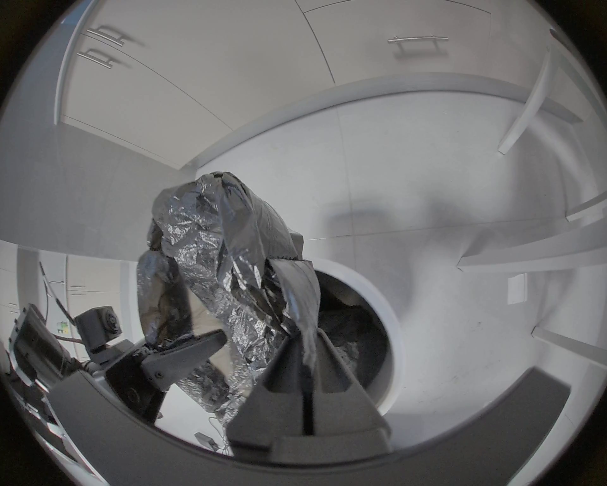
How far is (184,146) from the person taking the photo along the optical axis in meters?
0.51

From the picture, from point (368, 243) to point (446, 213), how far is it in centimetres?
20.1

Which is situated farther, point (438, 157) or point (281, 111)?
point (281, 111)

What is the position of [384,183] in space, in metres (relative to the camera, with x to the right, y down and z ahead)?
(0.204, -0.149, 0.364)

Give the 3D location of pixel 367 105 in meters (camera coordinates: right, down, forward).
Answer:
(0.206, -0.437, 0.401)

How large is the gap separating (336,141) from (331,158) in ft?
0.21

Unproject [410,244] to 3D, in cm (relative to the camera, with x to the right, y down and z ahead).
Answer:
(24.3, 0.2, 32.5)

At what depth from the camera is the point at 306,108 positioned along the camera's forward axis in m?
0.46

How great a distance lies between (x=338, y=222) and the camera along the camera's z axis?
403 mm

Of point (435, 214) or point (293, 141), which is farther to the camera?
point (293, 141)

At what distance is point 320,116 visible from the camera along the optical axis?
0.47m

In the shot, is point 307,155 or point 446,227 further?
point 307,155

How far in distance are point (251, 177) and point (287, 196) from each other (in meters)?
0.19

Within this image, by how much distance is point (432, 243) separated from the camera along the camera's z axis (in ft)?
1.00

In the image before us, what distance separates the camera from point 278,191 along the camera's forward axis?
493mm

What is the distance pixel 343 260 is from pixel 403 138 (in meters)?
0.37

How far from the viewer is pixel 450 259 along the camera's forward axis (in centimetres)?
28.2

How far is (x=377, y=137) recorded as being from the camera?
1.249 feet

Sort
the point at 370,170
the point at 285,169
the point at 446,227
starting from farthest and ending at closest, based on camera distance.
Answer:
the point at 285,169
the point at 370,170
the point at 446,227

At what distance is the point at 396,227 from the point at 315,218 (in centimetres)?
20.2

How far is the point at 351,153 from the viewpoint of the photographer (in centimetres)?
40.9

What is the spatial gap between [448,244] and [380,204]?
0.18 m

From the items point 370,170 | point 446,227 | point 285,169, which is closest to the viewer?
point 446,227
